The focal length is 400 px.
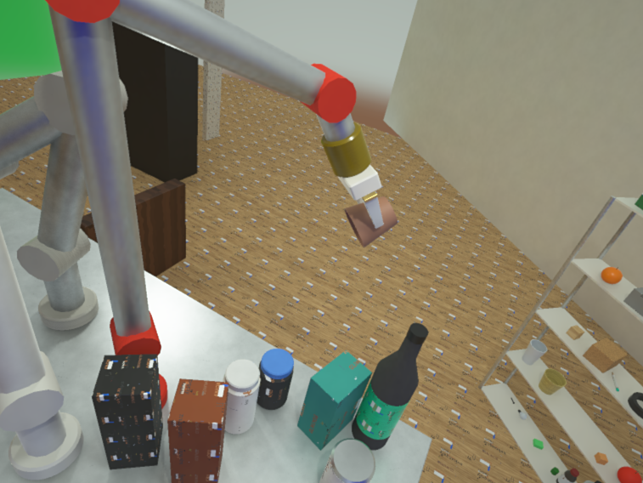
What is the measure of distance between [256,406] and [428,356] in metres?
1.537

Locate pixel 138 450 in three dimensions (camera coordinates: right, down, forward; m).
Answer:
(-0.292, 0.333, 0.628)

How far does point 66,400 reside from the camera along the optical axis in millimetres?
728

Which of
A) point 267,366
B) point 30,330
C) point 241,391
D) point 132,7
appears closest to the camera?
point 132,7

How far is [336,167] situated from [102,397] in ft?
1.590

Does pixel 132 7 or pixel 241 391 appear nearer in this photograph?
pixel 132 7

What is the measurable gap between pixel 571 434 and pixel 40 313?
72.29 inches

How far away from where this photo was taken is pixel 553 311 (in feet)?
5.611

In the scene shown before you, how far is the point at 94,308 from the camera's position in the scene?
2.876 ft

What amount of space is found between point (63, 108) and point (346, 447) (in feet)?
2.185

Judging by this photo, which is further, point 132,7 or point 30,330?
point 30,330

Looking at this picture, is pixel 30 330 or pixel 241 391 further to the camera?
pixel 241 391

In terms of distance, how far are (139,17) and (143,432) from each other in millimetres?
560

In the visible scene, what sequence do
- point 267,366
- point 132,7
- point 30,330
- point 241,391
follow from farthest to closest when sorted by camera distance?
point 267,366 > point 241,391 > point 30,330 > point 132,7

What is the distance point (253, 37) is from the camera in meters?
0.483

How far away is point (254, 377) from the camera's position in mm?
671

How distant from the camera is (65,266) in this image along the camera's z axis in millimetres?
768

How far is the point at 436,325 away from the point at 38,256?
6.735 feet

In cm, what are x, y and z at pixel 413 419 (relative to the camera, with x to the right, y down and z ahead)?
(42.0, 81.4, 179.3)

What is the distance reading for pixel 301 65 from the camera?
0.540 m

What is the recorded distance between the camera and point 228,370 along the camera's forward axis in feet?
2.206

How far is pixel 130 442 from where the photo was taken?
61.2 cm

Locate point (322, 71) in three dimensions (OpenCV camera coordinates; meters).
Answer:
(0.001, -0.253, 0.590)
